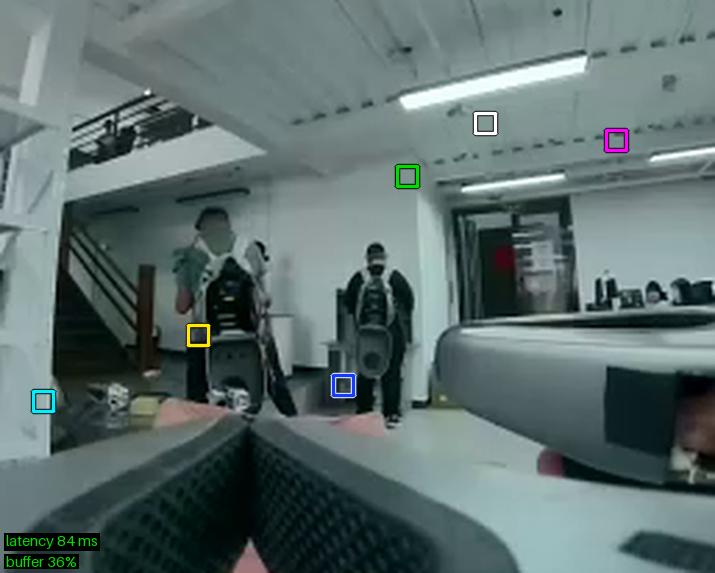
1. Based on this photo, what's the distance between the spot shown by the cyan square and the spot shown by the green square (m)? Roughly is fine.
4.3
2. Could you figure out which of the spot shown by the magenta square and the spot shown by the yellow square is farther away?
spot shown by the magenta square
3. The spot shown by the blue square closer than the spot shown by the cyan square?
no
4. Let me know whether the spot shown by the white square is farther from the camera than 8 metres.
no
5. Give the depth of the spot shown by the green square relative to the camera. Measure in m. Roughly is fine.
4.9
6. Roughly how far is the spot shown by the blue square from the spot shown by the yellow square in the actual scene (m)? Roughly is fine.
2.9
